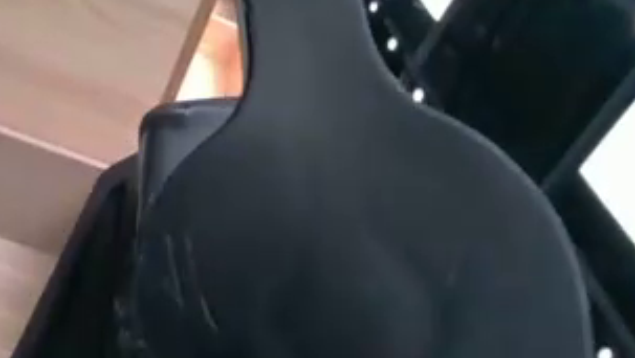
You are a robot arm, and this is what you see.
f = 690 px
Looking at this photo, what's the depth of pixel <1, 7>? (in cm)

70.2

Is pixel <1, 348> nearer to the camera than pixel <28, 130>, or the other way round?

pixel <1, 348>

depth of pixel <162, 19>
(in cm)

73.4

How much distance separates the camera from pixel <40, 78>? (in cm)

74.0

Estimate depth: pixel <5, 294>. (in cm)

72.0

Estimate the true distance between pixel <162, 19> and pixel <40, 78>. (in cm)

15.4

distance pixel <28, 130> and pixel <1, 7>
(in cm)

14.3

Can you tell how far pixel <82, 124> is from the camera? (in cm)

77.1

